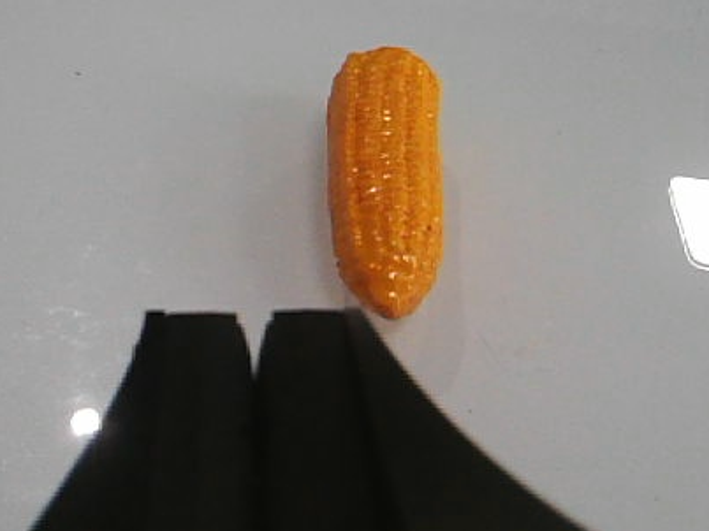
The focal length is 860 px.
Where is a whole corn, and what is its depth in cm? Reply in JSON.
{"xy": [387, 180], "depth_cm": 31.0}
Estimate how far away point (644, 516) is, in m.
0.25
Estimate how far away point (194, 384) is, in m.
0.09
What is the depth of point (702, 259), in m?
0.34
